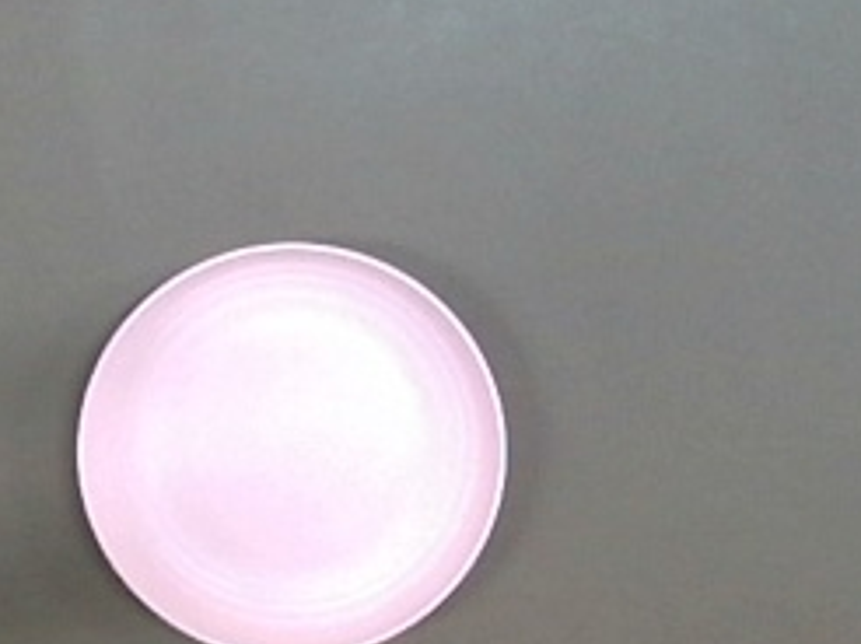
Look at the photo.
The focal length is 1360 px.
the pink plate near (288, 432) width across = 197 millimetres
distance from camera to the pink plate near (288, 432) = 638 millimetres
